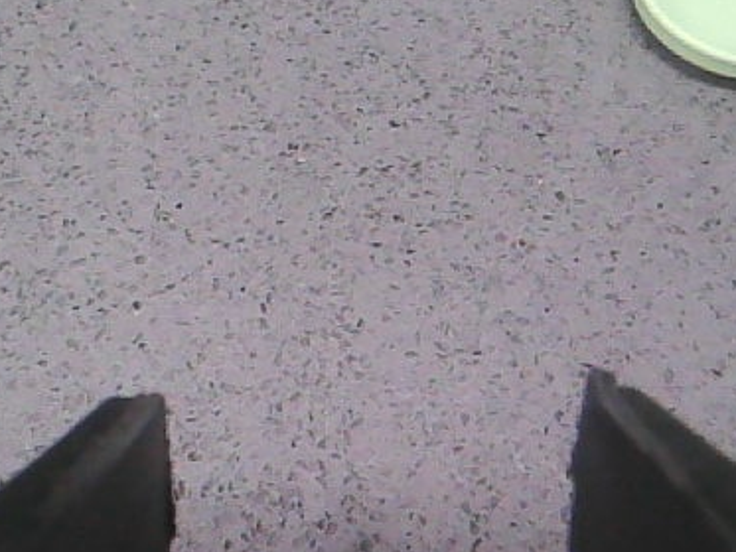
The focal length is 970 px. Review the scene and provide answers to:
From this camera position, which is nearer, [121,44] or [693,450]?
[693,450]

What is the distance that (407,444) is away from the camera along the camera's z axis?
235 mm

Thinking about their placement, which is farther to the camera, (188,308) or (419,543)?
(188,308)

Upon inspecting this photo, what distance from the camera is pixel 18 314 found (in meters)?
0.24

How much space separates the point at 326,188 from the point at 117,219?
0.06 metres

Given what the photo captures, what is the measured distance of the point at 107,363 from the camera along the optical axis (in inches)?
9.39

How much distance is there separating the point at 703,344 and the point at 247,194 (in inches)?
5.08

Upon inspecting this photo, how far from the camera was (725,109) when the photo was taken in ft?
0.99

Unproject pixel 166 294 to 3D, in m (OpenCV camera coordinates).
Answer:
(-0.052, 0.005, 0.250)

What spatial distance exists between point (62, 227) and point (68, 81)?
52 mm

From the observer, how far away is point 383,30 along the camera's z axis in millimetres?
305

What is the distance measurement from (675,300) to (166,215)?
14.0cm

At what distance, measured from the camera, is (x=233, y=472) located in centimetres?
22.8

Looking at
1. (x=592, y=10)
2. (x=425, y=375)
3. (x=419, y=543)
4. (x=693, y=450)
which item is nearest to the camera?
(x=693, y=450)

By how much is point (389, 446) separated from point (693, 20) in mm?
180

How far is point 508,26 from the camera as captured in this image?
31.1 centimetres

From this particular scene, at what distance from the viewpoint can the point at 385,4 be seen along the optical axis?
0.31 meters

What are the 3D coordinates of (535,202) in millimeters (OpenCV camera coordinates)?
(48, -21, 276)

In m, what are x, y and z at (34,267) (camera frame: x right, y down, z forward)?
(-0.086, -0.002, 0.250)

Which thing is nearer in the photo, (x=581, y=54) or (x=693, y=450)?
(x=693, y=450)

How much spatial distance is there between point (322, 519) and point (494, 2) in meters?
0.18

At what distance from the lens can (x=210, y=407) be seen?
9.27 inches

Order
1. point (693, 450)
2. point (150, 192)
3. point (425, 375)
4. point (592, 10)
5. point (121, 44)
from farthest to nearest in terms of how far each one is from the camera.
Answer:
1. point (592, 10)
2. point (121, 44)
3. point (150, 192)
4. point (425, 375)
5. point (693, 450)
